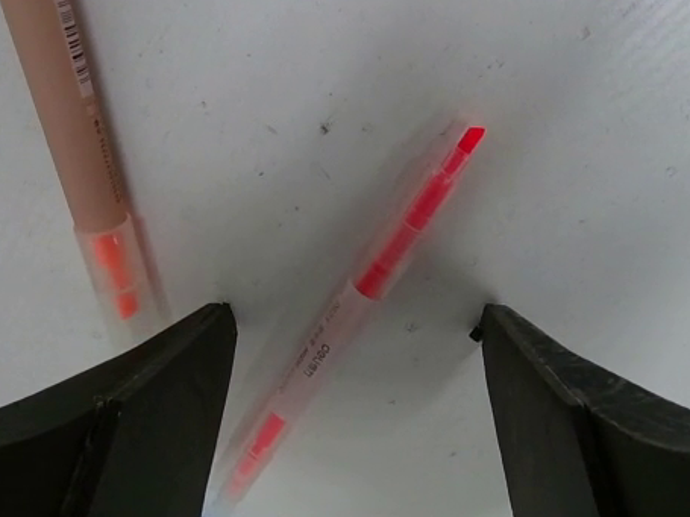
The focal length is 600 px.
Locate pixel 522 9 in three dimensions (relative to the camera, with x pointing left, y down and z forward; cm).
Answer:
(-3.3, -4.6, 10.7)

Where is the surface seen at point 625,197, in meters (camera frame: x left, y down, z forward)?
(-0.061, -0.013, 0.125)

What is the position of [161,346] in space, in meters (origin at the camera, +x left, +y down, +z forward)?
(0.035, 0.017, 0.114)

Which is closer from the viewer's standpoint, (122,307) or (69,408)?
(69,408)

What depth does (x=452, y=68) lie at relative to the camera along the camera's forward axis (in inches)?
4.48

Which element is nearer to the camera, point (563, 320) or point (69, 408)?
point (69, 408)

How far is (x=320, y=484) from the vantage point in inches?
7.44

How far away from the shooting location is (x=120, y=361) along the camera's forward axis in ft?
0.351

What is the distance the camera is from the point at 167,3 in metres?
0.112

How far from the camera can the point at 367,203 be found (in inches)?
5.19

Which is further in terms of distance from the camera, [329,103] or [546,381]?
[329,103]

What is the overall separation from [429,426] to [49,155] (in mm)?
120

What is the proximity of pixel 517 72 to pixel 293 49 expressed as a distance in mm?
44

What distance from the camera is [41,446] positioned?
0.229 feet

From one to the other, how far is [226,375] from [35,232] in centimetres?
5.6

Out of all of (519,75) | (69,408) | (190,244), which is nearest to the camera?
(69,408)

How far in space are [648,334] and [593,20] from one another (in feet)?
0.264

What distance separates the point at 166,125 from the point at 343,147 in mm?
37

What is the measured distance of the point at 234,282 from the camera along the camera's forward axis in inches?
5.78

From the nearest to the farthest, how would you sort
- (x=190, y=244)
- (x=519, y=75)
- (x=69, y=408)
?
(x=69, y=408) < (x=519, y=75) < (x=190, y=244)

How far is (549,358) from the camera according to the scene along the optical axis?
103 millimetres

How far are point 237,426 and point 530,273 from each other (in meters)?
0.096

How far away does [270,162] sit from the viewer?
128mm
